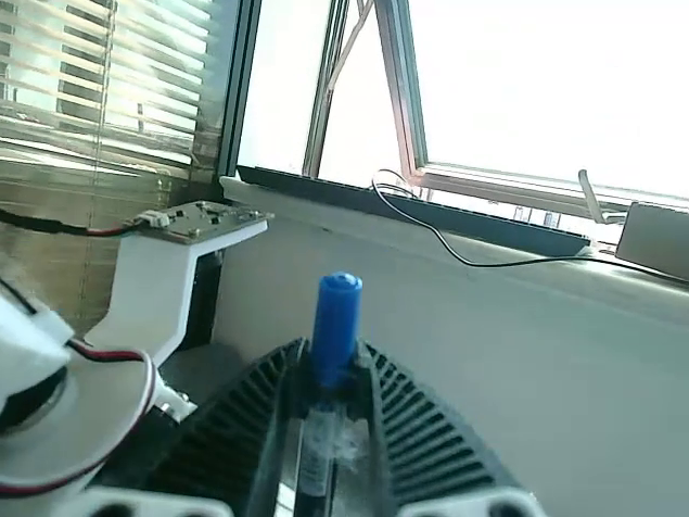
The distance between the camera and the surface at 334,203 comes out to 641 mm.
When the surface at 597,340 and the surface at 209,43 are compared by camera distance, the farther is the surface at 209,43.
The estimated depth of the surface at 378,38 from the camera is 1160 mm.
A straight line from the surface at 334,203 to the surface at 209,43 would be 408 mm long.
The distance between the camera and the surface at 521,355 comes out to 472 mm.
